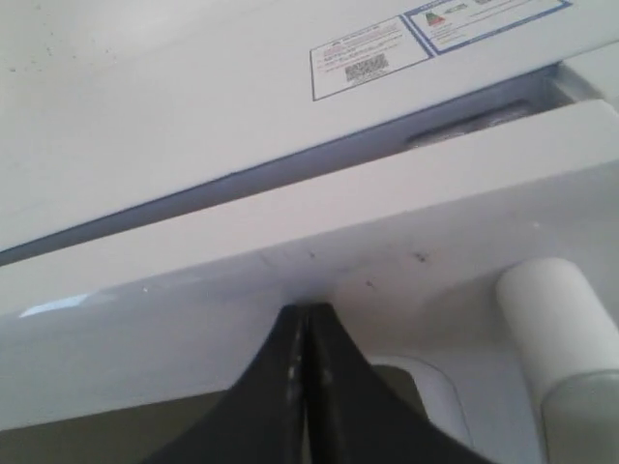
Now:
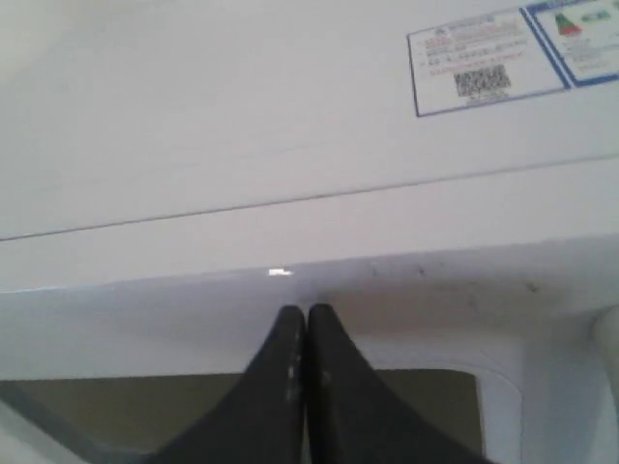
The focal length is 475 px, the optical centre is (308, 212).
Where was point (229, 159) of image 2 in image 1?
[153, 164]
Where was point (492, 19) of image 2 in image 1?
[377, 27]
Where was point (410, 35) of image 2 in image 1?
[312, 50]
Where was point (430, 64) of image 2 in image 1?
[326, 65]
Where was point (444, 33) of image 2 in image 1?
[339, 43]
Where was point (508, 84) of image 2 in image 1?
[386, 65]
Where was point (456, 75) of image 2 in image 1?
[347, 68]
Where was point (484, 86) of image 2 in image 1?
[367, 70]
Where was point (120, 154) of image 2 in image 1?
[54, 182]
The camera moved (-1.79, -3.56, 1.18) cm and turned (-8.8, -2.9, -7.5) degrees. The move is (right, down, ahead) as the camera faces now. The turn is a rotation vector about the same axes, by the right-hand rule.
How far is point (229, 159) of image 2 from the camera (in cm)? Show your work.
Same point in image 1: (153, 164)
Lens distortion: small
With the camera's turn undone = (153, 164) rotated by (8.8, 2.9, 7.5) degrees = (187, 71)
Shift in y = 71 - 159 = -88 px
Pixels from centre = 71 - 212 = -141 px
Depth = (focal length * move down - pixels from centre * move ahead) / shift = (475 * (-3.56) - (-141) * 1.18) / (-88) = (-1691 - (-166.38)) / (-88) = -1524.62 / (-88) = 17.3 cm
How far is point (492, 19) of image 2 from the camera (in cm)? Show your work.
Same point in image 1: (377, 27)
Lens distortion: small
With the camera's turn undone = (377, 27) rotated by (8.8, 2.9, 7.5) degrees = (439, -52)
Shift in y = -52 - 19 = -71 px
Pixels from centre = -52 - 212 = -264 px
Depth = (focal length * move down - pixels from centre * move ahead) / shift = (475 * (-3.56) - (-264) * 1.18) / (-71) = (-1691 - (-311.52)) / (-71) = -1379.48 / (-71) = 19.4 cm
